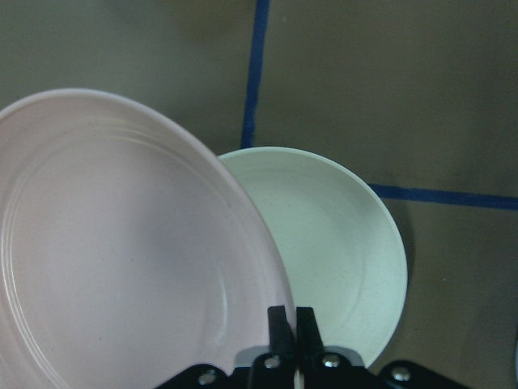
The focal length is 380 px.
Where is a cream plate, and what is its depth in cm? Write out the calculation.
Location: (335, 232)
Edges: (286, 148), (386, 343)
Span in pixels = √((386 - 286)² + (343 - 148)²) = 219 px
Actual span ≈ 17.0 cm
Depth = focal length · actual span / span in pixels = 380 · 17.0 / 219 = 29.5 cm
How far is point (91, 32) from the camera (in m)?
0.286
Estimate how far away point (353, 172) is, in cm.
29.5
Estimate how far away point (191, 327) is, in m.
0.196
